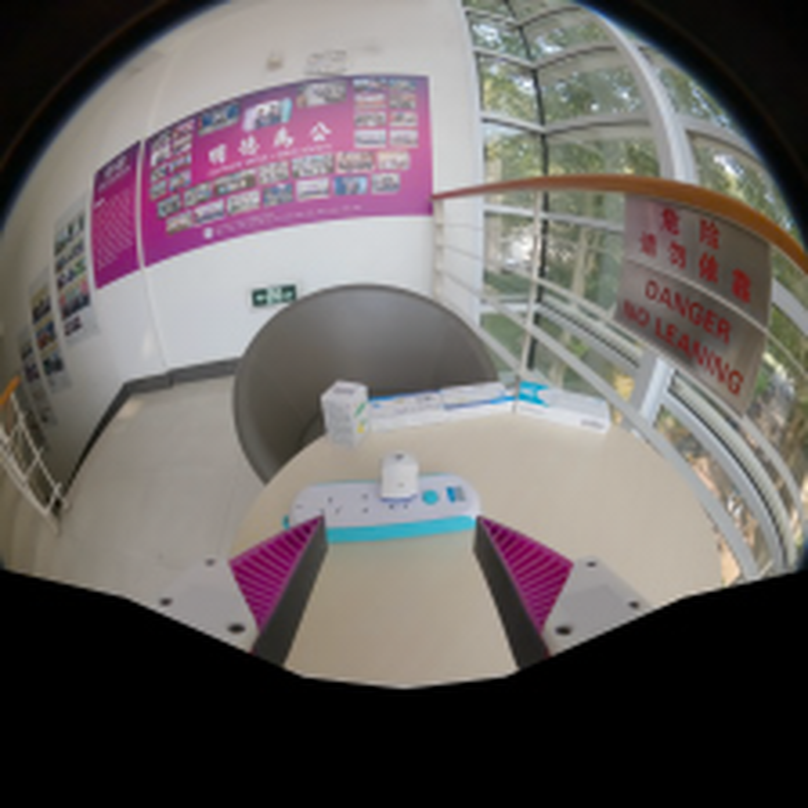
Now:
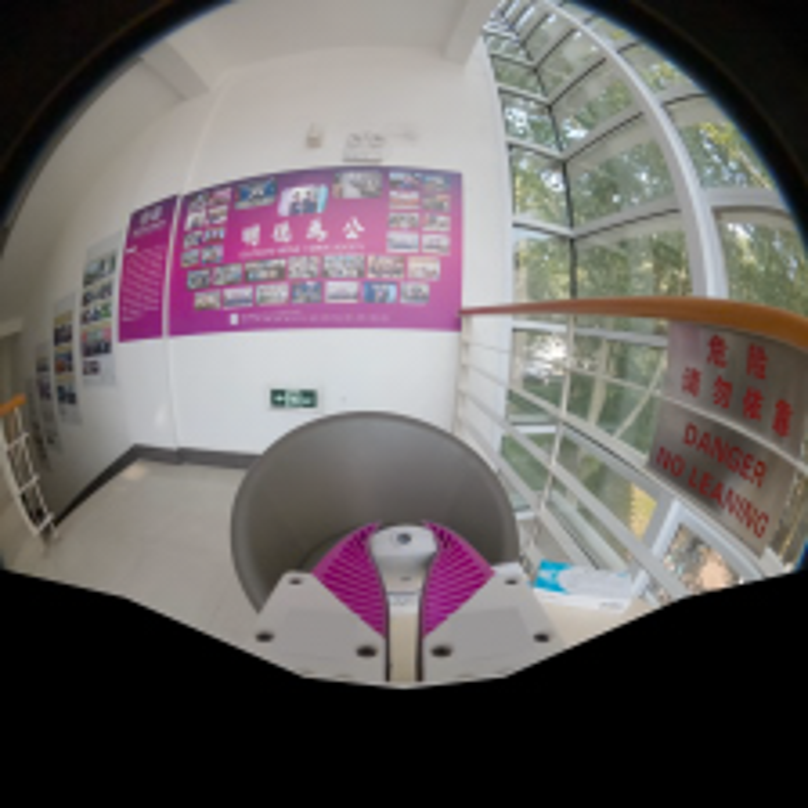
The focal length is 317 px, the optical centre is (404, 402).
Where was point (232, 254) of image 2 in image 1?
[200, 175]
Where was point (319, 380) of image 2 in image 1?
[297, 275]
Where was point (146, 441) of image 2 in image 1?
[135, 375]
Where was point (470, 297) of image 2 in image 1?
[441, 183]
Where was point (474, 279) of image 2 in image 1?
[444, 167]
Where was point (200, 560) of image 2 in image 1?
[204, 470]
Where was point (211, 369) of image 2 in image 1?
[190, 286]
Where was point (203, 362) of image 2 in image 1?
[182, 281]
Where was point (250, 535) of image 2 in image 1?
[253, 412]
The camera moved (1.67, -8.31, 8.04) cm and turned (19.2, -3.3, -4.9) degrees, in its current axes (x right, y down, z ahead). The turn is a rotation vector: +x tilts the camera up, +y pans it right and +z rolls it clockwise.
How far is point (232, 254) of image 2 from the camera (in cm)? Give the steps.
Match in image 1: (200, 175)
Lens distortion: too large to triangulate
Depth: about 180.8 cm
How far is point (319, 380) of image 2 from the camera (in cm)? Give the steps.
Match in image 1: (297, 275)
Lens distortion: too large to triangulate
Depth: about 212.9 cm
